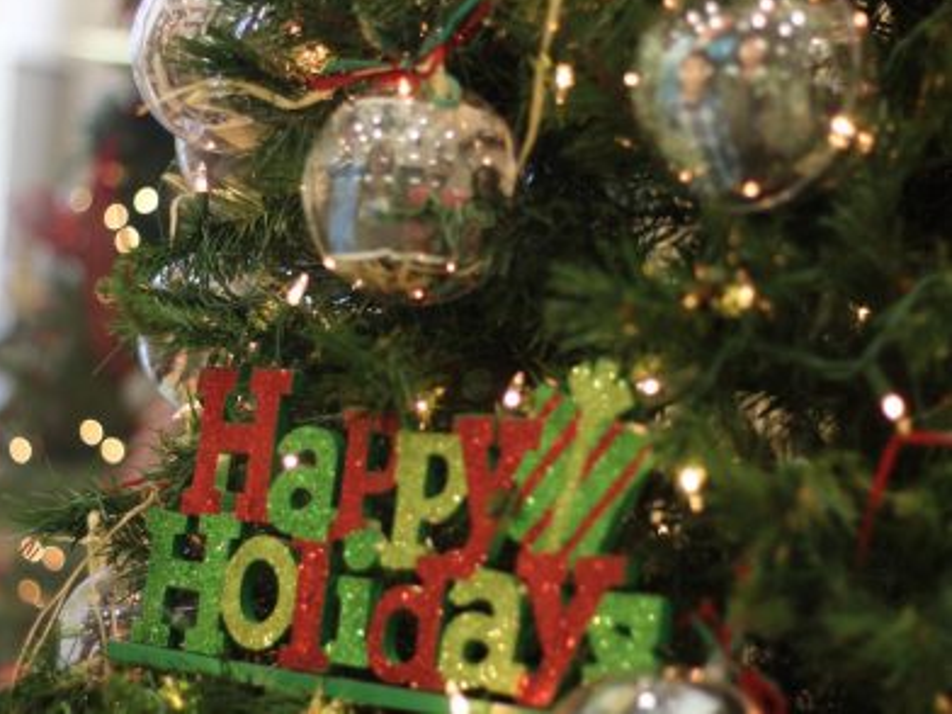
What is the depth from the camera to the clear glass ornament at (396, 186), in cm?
105.3
